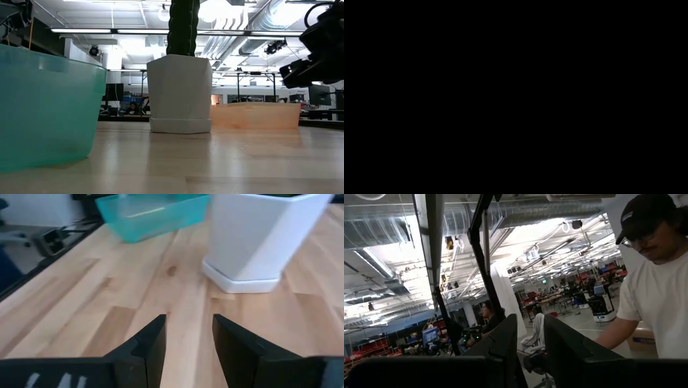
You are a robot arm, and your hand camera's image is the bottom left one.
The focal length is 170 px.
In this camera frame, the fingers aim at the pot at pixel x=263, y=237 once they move up.
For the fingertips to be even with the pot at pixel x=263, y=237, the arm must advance 110 mm.
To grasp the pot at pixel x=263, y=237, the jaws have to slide right.
